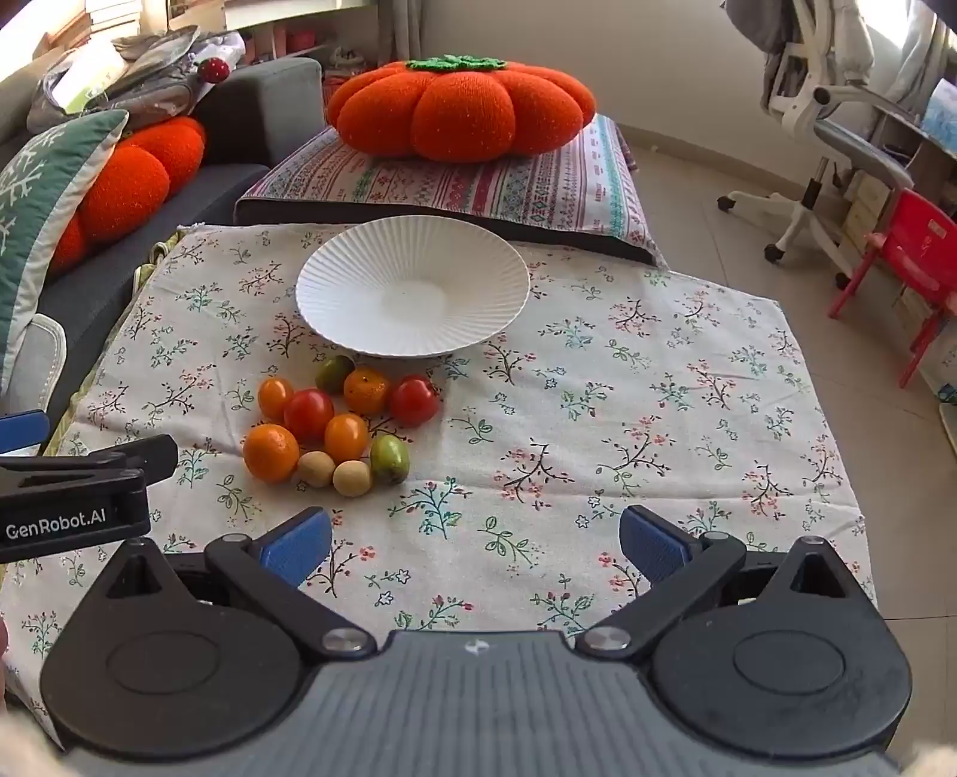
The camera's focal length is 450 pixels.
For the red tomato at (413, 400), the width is 0.037 m.
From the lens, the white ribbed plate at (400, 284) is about 0.436 m away.
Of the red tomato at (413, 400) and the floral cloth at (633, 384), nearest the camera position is the red tomato.
